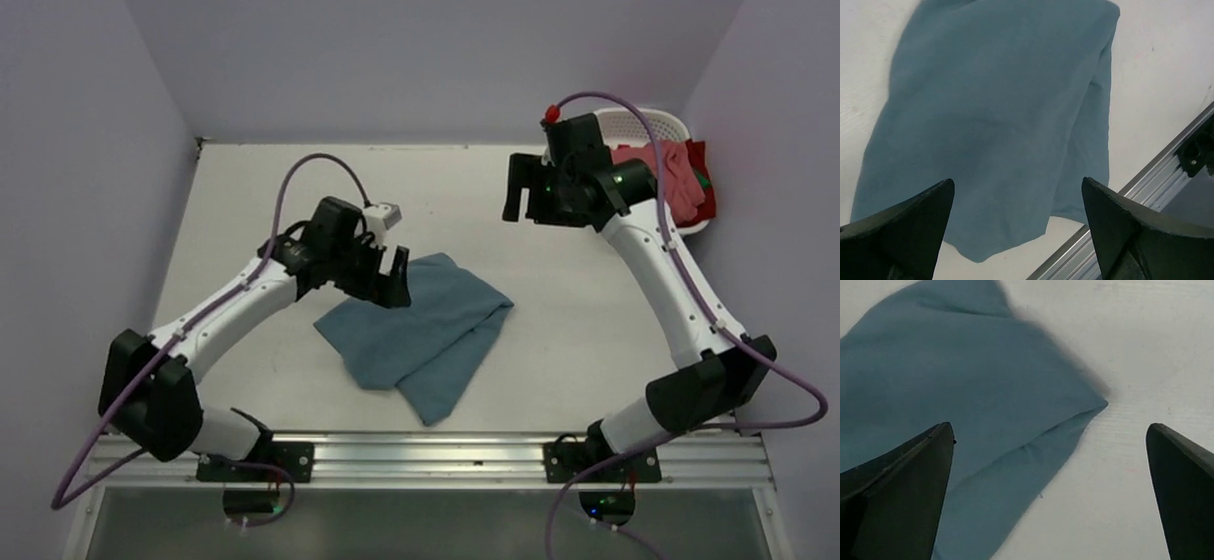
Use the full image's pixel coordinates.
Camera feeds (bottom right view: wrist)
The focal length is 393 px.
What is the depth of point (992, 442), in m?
0.40
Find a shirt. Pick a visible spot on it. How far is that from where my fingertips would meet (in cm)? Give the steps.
Where the fingertips would meet: pixel (1049, 432), depth: about 14.9 cm
Shirt: pixel (940, 409), depth: about 40.4 cm
Ahead = object depth - fingertip depth = 40.4 - 14.9 = 25.5 cm
Right of the fingertips: about -11.4 cm
Down from the fingertips: about 0.7 cm
Total distance = sqrt(ahead^2 + right^2 + down^2) = sqrt(25.5^2 + (-11.4)^2 + 0.7^2) = 27.9 cm
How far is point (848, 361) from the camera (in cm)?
44.2
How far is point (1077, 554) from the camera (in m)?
0.44
